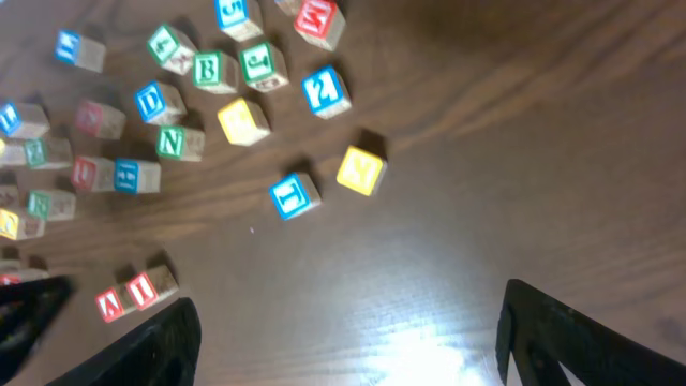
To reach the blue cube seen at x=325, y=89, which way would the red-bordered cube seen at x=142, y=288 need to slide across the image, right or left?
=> right
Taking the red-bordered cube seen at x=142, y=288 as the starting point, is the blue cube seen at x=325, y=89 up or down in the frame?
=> up
